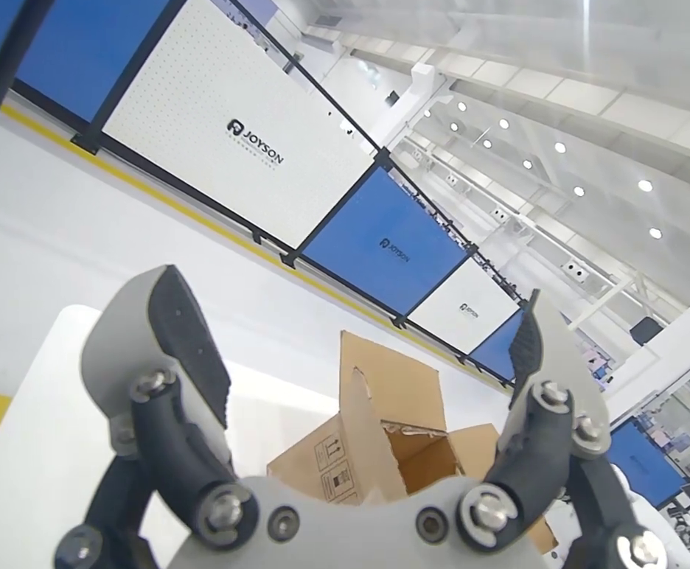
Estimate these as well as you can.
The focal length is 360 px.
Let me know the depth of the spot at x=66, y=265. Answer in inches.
51.1
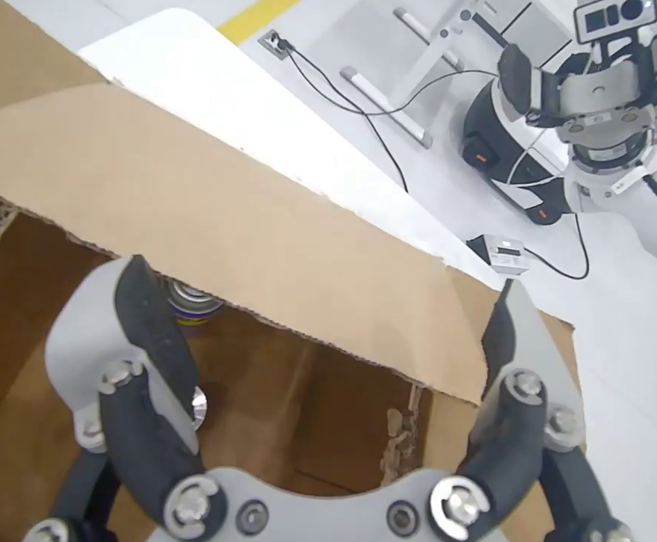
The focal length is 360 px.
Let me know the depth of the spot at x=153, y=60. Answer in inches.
15.2
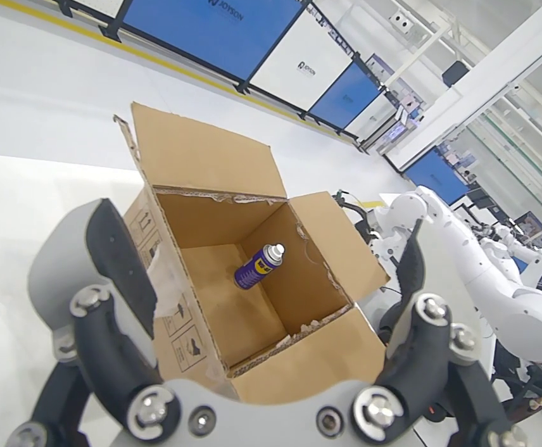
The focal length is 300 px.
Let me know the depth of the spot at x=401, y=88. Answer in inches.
261.3
